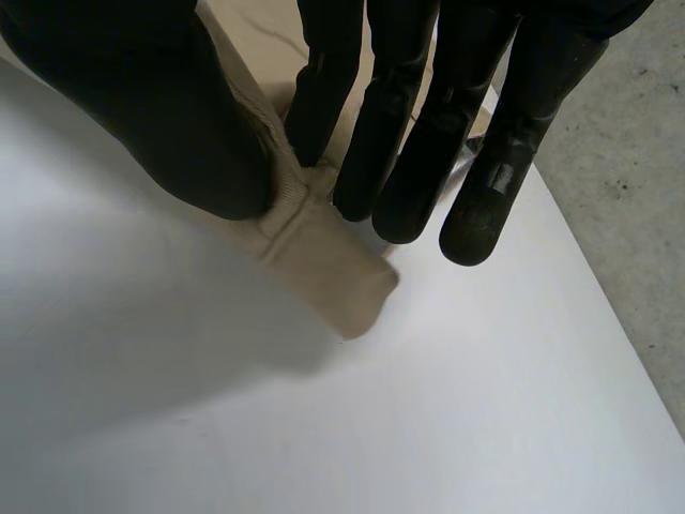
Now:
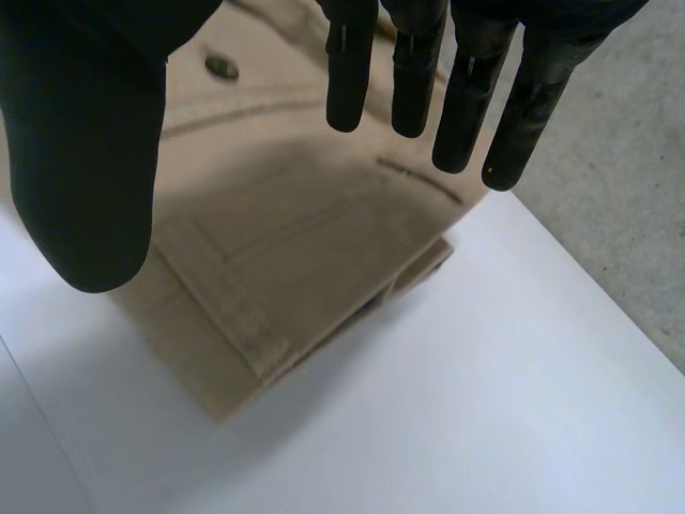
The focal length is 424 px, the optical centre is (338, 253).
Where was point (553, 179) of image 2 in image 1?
[625, 246]
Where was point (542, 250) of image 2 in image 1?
[592, 309]
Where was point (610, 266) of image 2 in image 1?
[657, 345]
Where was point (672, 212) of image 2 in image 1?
out of view
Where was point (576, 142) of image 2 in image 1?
[658, 217]
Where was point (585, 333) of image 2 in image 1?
[611, 401]
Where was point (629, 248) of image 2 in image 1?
[683, 335]
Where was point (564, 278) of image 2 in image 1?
[606, 343]
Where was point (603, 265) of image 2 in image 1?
[650, 342]
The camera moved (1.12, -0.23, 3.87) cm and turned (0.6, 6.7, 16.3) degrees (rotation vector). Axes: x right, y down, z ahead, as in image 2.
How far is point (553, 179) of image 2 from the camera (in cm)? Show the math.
Match in image 1: (625, 246)
Lens distortion: small
Corrected for the turn = (625, 246) rotated by (-0.6, -6.7, -16.3) degrees = (546, 183)
Parallax in x = 546 - 553 = -7 px, too small to triangulate
Depth by eye ≈ 51.9 cm
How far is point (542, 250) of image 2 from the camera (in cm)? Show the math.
Match in image 1: (592, 309)
Lens distortion: small
Corrected for the turn = (592, 309) rotated by (-0.6, -6.7, -16.3) degrees = (535, 247)
Parallax in x = 535 - 542 = -7 px, too small to triangulate
Depth by eye ≈ 50.6 cm
